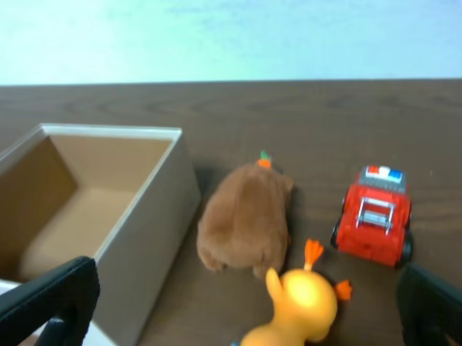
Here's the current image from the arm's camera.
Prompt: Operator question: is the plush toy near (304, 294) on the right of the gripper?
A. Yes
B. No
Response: A.

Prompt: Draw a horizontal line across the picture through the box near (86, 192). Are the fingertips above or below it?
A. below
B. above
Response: A.

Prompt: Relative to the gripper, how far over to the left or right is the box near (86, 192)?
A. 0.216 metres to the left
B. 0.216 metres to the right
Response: A.

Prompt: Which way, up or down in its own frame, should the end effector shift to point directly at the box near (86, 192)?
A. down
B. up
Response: A.

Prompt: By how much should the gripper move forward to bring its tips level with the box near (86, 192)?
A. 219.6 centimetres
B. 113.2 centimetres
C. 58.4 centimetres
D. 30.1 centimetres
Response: D.

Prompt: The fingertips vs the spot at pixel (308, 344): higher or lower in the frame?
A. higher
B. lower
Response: A.

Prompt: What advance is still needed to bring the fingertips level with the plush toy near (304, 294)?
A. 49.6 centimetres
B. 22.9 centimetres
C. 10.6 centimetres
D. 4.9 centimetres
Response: C.

